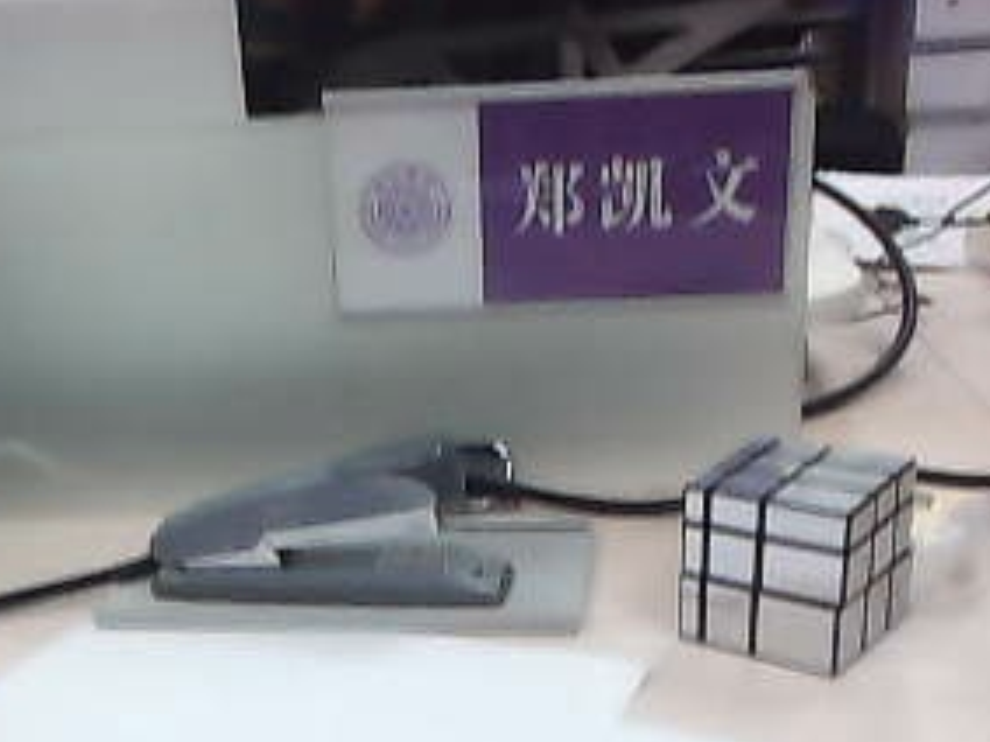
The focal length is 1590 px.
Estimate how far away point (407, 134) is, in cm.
61.7
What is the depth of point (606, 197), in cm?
62.1
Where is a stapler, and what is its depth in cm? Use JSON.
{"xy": [348, 533], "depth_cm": 58.6}
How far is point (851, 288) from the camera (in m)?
0.88
